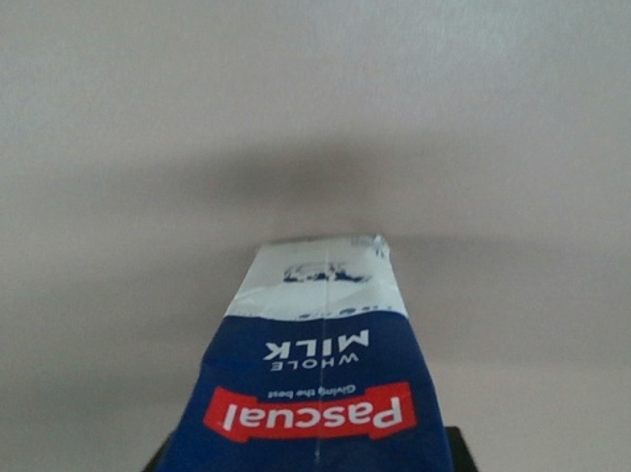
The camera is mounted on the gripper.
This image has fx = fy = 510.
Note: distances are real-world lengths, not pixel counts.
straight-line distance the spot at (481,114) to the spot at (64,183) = 23.8 cm
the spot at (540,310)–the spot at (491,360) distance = 4.3 cm
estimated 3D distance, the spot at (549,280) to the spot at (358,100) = 15.0 cm
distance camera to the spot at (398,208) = 28.7 cm
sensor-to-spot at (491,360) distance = 30.5 cm
